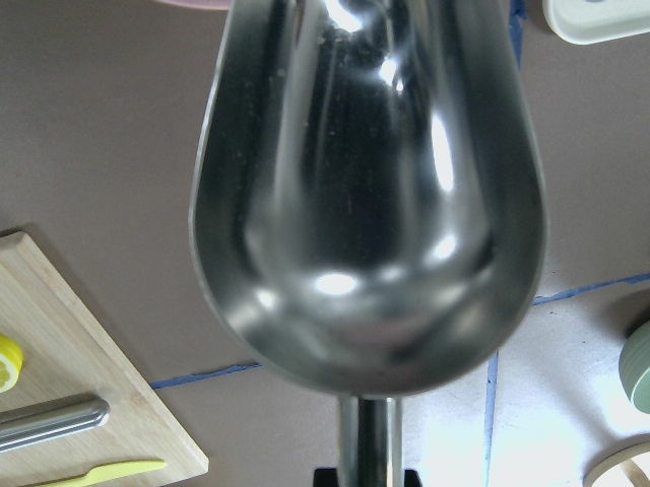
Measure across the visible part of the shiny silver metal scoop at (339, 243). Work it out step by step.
Actual span ≈ 10.9 cm
Opposite edges: (193, 243), (541, 243)
Span in pixels = 541 − 193 = 348 px
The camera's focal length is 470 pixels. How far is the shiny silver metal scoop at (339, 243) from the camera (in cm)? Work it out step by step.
Depth = focal length × actual span / span in pixels = 470 × 10.9 / 348 = 14.7 cm
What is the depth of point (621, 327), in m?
0.49
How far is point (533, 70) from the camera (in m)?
0.32
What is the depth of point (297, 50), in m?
0.14
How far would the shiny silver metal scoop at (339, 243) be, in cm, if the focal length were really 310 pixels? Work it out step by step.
Depth = focal length × actual span / span in pixels = 310 × 10.9 / 348 = 9.7 cm
